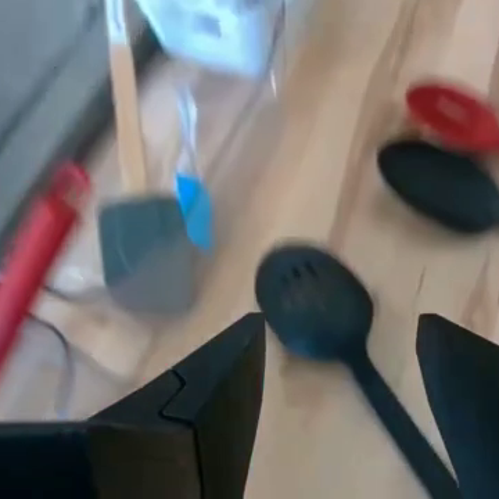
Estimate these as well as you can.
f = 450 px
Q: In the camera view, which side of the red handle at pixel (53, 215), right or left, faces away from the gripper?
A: Left
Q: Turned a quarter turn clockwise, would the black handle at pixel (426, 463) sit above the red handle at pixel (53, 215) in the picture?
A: No
